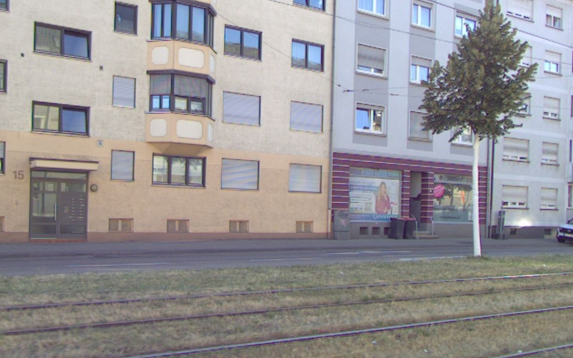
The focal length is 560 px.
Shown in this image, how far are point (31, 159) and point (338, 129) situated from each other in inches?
585

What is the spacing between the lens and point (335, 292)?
369 inches

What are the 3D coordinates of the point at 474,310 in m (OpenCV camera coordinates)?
(2.64, 1.81, 8.50)

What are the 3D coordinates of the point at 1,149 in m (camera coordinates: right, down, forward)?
(-10.00, -1.01, 18.63)

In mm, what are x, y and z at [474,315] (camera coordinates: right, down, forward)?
(2489, 1776, 7992)

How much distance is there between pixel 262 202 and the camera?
999 inches

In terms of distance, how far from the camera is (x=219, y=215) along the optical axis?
945 inches

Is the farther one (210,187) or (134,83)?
(210,187)

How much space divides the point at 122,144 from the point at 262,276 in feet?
40.4

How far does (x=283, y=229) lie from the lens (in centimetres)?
2614

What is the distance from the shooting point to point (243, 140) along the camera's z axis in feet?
81.5

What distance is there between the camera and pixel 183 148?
2290 centimetres

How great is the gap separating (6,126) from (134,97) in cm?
506

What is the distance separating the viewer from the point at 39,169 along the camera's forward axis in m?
19.4

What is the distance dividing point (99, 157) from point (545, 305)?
1613cm

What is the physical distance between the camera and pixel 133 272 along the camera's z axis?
10.6m

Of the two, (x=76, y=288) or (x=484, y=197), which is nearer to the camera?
(x=76, y=288)

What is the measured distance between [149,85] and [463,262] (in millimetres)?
13057

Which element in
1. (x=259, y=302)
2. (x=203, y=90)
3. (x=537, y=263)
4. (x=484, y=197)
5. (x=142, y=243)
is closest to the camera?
(x=259, y=302)

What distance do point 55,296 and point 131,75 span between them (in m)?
15.5

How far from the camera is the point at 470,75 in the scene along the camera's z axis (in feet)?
57.8

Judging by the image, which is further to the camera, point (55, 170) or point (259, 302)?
point (55, 170)

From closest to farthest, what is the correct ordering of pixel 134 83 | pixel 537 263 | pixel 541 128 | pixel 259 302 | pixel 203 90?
1. pixel 259 302
2. pixel 537 263
3. pixel 134 83
4. pixel 203 90
5. pixel 541 128
